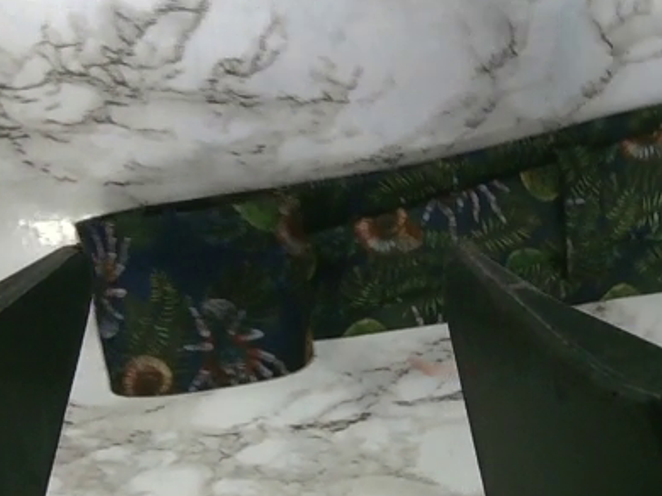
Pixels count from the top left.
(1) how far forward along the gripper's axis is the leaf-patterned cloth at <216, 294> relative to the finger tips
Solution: The leaf-patterned cloth at <216, 294>: 1.5 centimetres.
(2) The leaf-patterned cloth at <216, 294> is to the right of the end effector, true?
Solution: nope
